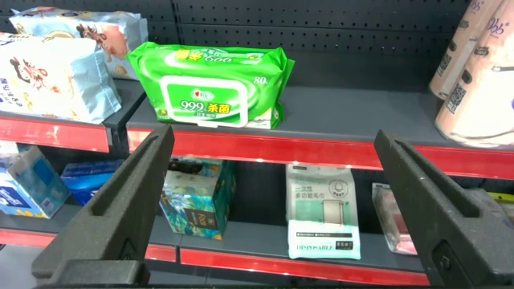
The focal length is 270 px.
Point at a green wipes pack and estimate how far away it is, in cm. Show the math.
Pixel: (214, 84)
Edge pixels: (207, 125), (210, 46)
Span in pixels = sqrt((210 - 207)**2 + (125 - 46)**2) = 79 px
Actual span ~ 10.4 cm
Distance = focal length * actual span / span in pixels = 270 * 10.4 / 79 = 35.5 cm
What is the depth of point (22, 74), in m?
0.36
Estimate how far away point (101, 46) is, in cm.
44.7
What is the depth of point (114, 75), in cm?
47.7
